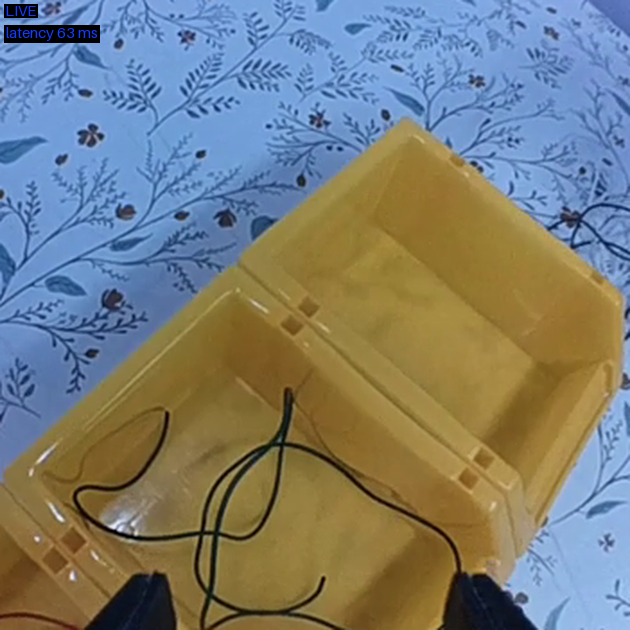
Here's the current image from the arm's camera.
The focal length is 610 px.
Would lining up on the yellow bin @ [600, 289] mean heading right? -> Yep
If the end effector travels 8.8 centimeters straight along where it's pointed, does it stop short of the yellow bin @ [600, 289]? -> Yep
